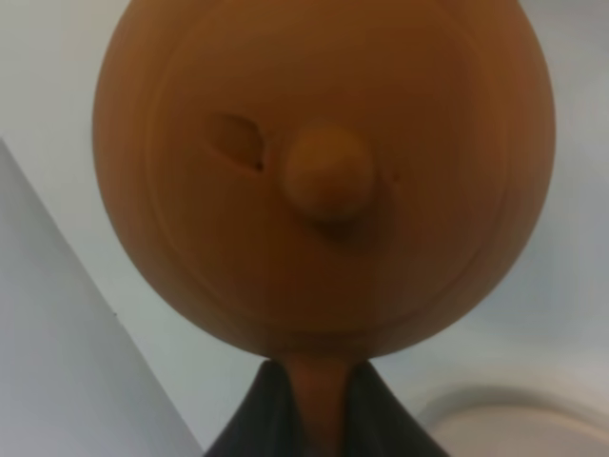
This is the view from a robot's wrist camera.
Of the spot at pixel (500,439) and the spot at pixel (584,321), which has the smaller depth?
spot at pixel (584,321)
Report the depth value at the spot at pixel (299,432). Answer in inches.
3.9
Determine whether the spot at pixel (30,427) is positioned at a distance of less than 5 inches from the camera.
no
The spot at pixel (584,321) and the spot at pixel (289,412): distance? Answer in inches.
6.0
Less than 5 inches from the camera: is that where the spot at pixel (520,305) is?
no
